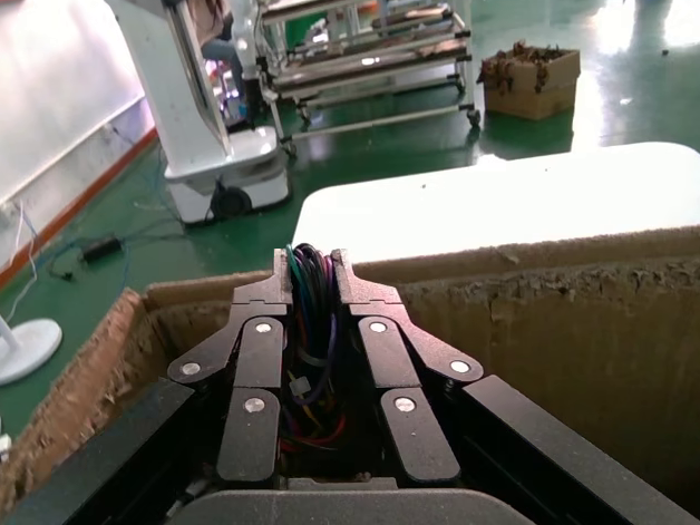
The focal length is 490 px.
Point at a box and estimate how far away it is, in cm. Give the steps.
Location: (528, 87)
Edge pixels: (480, 74), (575, 87)
Apparent size = sqrt((575 - 480)^2 + (87 - 74)^2) = 96 px
True size ≈ 49.1 cm
Distance from the camera = focal length * true size / apparent size = 490 * 49.1 / 96 = 250.6 cm
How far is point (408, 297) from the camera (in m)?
0.18
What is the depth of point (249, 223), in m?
2.48
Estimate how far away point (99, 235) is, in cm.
284.1
